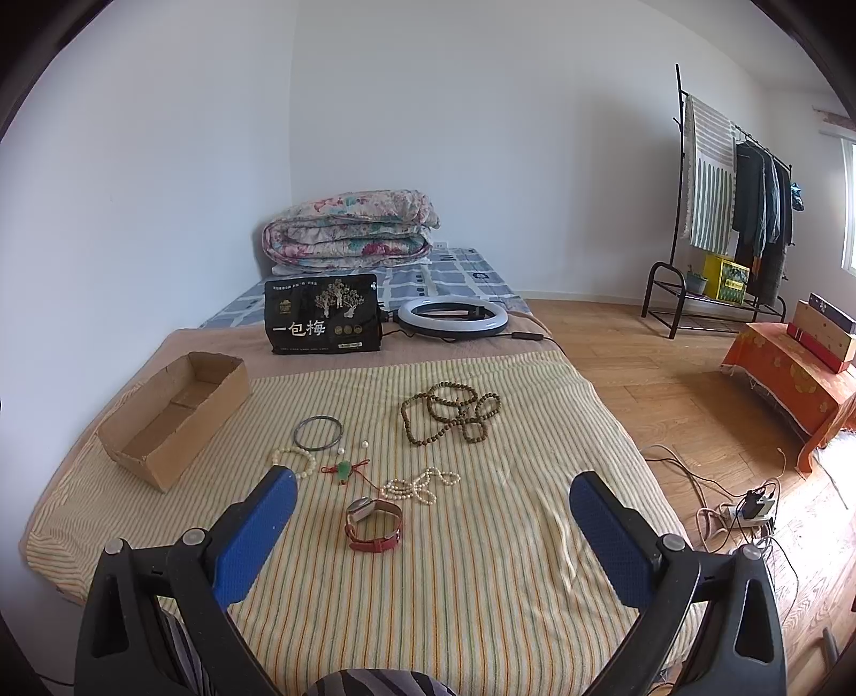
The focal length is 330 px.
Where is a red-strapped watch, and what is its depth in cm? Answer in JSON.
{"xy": [361, 508], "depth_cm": 30.6}
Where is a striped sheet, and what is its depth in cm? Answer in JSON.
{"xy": [495, 595], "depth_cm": 24.0}
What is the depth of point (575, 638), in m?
0.190
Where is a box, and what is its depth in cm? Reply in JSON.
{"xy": [161, 426], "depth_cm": 40.6}
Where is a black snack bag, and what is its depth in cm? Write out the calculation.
Pixel: (319, 312)
Edges: (320, 276), (324, 353)
Size in pixels = sqrt((324 - 320)^2 + (353 - 276)^2) = 77 px
True size ≈ 15.0 cm
Depth = focal length * true size / size in pixels = 330 * 15.0 / 77 = 64.3 cm
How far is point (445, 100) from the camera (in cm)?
129.6
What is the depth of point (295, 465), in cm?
37.6
